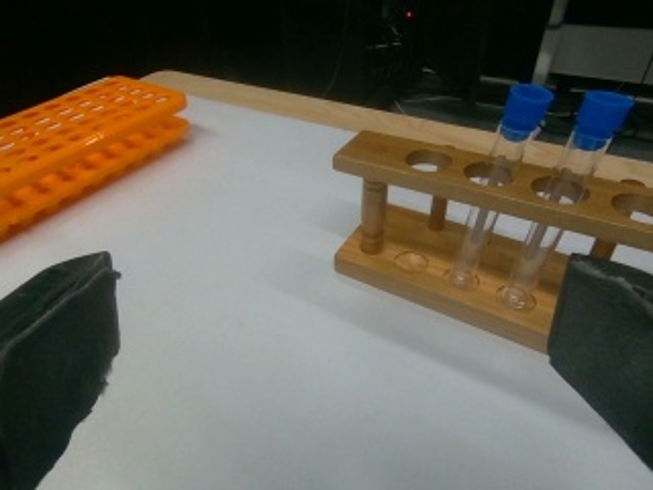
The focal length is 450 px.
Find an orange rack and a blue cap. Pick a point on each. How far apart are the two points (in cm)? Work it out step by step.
Orange rack: pixel (21, 166), depth ≈ 34.3 cm
Blue cap: pixel (529, 99), depth ≈ 17.7 cm
Difference across the image ≈ 30.4 cm
Depth difference = 34.3 - 17.7 = 16.6 cm
Total distance = sqrt(difference across the image^2 + depth difference^2) = sqrt(30.4^2 + 16.6^2) = 34.6 cm
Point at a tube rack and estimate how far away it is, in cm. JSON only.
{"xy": [396, 254], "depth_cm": 27.4}
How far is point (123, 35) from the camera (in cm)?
134.0
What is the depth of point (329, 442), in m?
0.20
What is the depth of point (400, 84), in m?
1.98
